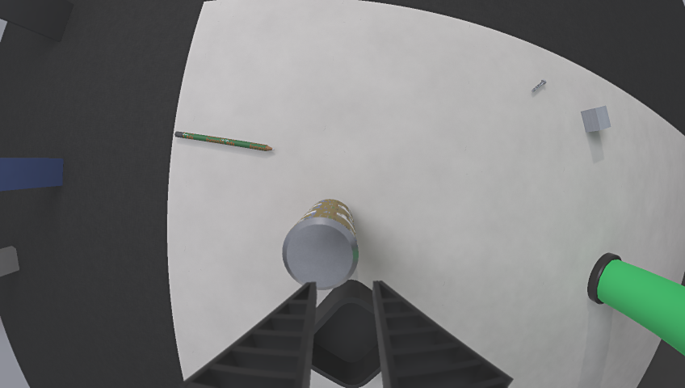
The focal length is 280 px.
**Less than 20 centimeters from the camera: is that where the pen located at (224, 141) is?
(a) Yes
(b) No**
(b)

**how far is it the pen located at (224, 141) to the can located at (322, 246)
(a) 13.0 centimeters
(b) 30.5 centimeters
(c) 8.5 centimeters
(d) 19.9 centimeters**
(d)

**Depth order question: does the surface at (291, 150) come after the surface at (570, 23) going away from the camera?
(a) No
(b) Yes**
(a)

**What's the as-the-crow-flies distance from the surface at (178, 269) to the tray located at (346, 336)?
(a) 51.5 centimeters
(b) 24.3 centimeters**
(b)

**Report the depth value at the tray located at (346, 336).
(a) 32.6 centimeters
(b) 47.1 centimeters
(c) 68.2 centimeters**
(a)

